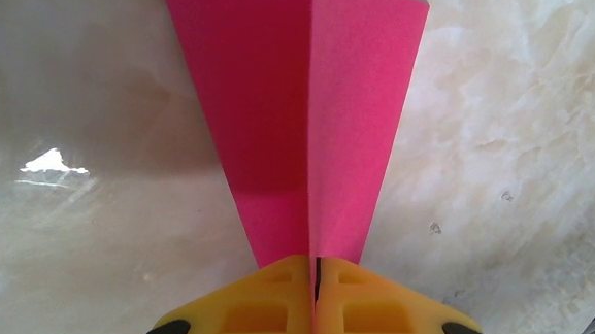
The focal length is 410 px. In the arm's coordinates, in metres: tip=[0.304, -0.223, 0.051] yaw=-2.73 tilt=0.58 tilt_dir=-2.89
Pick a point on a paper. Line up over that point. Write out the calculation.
Paper: at (300, 65)
Going straight down, the gripper lands at: (250, 192)
Error right in the image: about 0.017 m
Error up in the image: about 0.037 m
Image right, in the arm's axes = (cos(yaw), sin(yaw)) = (cos(-2.73), sin(-2.73)) = (-0.916, -0.400)
Image up, in the arm's axes = (-sin(yaw), cos(yaw)) = (0.400, -0.916)
Move = error right * image right + error up * image up = 0.017 * (-0.916, -0.400) + 0.037 * (0.400, -0.916) = (-0.001, -0.041) m
Goal = tip + move = (0.304, -0.223) + (-0.001, -0.041) = (0.303, -0.264) m
Length of the move = sqrt((-0.001)^2 + (-0.041)^2) = 0.041 m
Already lined up (within 0.02 m)? 0.041 >= 0.02, so no
